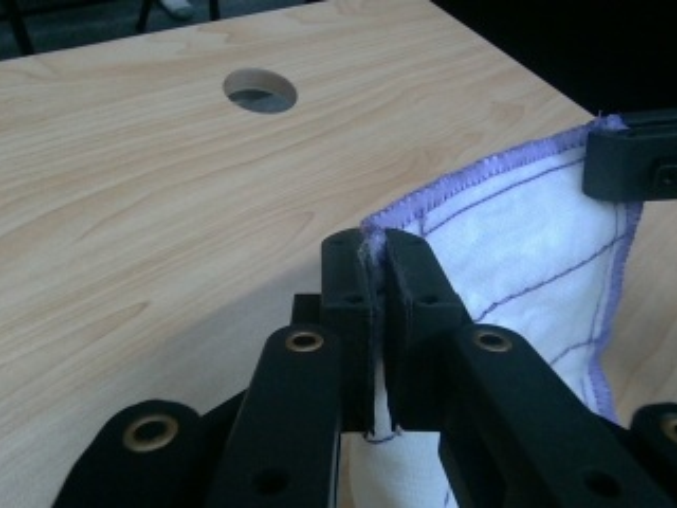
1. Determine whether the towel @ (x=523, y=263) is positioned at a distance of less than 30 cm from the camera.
yes
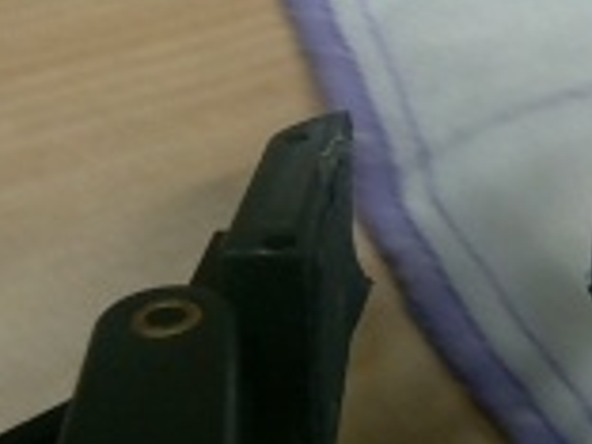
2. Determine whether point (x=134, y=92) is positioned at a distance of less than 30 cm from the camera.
yes
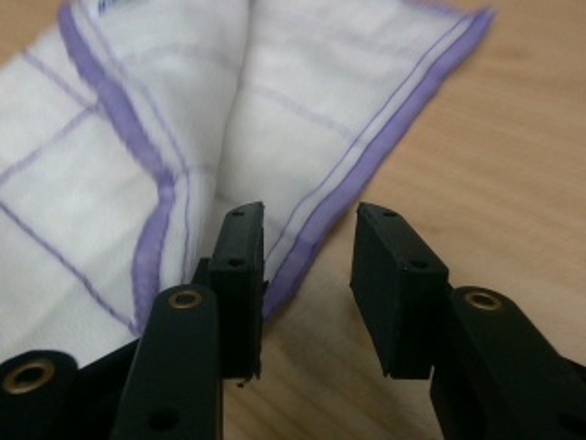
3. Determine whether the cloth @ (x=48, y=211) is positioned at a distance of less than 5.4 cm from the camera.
no
